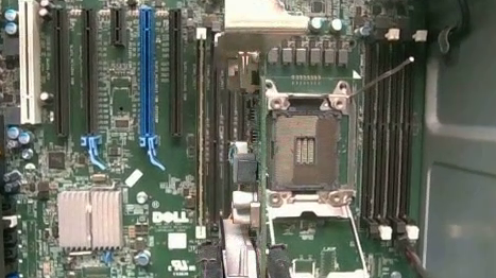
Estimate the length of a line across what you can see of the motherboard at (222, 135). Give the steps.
Physical span ≈ 30.1 cm
Endpoints: (7, 143), (420, 128)
Span in pixels = √((420 - 7)² + (143 - 128)²) = 413 px
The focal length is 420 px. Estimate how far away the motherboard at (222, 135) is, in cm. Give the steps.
Distance from the camera = focal length · physical span / span in pixels = 420 · 30.1 / 413 = 30.6 cm
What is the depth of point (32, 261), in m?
0.307
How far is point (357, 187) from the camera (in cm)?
31.7
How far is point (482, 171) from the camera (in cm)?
25.5
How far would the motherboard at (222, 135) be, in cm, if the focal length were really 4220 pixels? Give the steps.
Distance from the camera = focal length · physical span / span in pixels = 4220 · 30.1 / 413 = 307.6 cm
